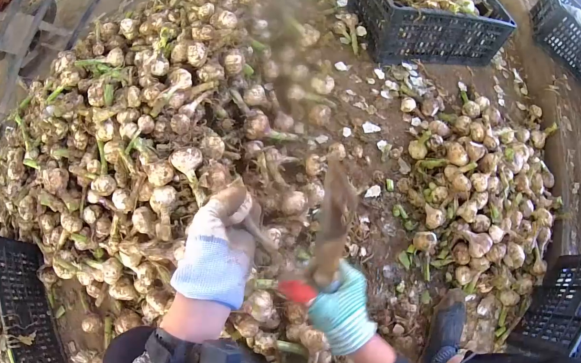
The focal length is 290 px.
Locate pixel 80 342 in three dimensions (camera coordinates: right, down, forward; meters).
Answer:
(-0.571, 0.394, 0.545)

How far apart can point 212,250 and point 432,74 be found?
2.714ft

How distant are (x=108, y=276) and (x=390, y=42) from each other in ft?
2.925

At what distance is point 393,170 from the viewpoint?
682mm

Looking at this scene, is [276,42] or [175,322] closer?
[175,322]

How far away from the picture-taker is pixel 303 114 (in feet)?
2.302

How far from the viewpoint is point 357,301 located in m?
0.291

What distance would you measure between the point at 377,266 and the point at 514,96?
31.96 inches

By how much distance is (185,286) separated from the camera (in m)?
0.244

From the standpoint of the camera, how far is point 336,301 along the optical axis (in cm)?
27.9

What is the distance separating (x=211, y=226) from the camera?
0.268m

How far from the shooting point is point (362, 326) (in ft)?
0.918

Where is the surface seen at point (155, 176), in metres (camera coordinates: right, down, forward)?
(-0.256, -0.017, 0.516)

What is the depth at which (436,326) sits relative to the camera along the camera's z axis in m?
0.531

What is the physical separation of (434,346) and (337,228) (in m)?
0.349

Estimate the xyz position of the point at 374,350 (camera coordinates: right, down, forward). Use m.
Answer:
(0.091, 0.182, 0.273)

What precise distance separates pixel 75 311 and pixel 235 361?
27.22 inches

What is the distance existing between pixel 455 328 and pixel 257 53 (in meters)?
0.800

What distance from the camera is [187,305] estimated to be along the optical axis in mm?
243
